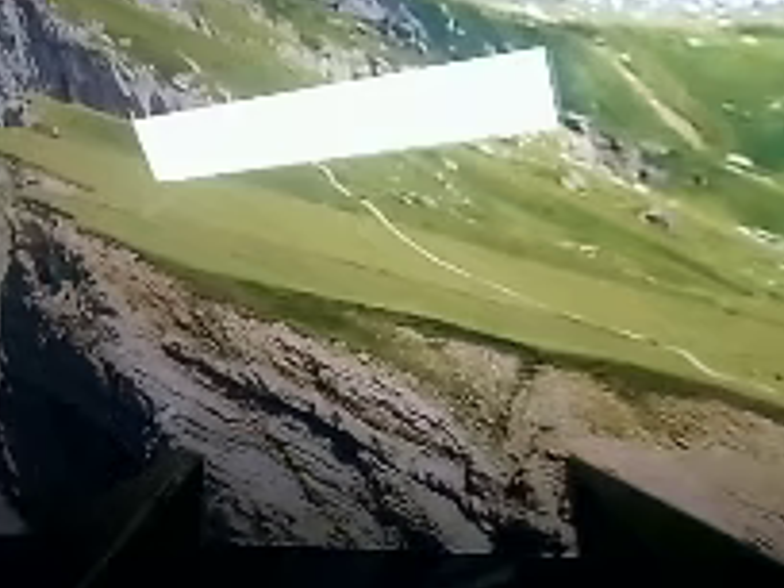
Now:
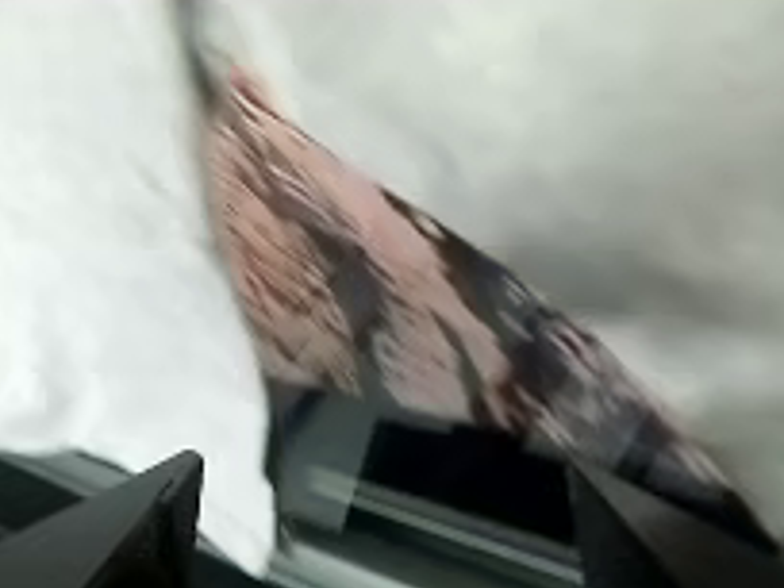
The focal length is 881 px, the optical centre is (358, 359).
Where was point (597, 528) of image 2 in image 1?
on the gripper
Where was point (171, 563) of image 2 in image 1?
on the gripper
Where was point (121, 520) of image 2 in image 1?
on the gripper
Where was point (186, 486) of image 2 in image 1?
on the gripper
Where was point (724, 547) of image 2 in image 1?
on the gripper
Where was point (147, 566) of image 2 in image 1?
on the gripper
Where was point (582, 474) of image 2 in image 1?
on the gripper
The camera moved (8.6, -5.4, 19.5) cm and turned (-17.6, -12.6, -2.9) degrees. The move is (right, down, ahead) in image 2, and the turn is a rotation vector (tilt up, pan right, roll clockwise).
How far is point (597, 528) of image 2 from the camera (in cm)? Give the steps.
Match in image 1: it moves with the camera, so can't triangulate
Estimated depth ≈ 14.8 cm
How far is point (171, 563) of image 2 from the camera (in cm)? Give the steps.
Match in image 1: it moves with the camera, so can't triangulate
Estimated depth ≈ 15.1 cm
